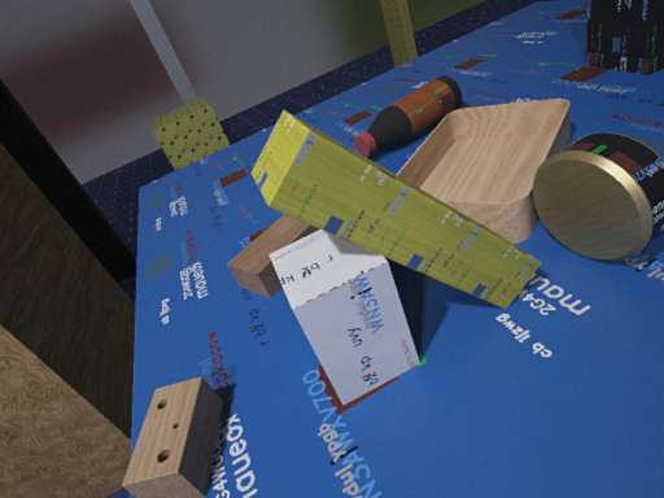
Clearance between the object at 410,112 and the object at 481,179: 4.8 centimetres
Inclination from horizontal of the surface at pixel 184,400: 0°
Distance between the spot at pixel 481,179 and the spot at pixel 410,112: 15.7 centimetres
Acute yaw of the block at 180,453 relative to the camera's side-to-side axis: 87°
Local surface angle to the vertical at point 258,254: 90°
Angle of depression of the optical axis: 33°
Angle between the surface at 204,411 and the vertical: 0°
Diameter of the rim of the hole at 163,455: 0.8 centimetres
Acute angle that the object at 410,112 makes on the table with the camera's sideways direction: 35°
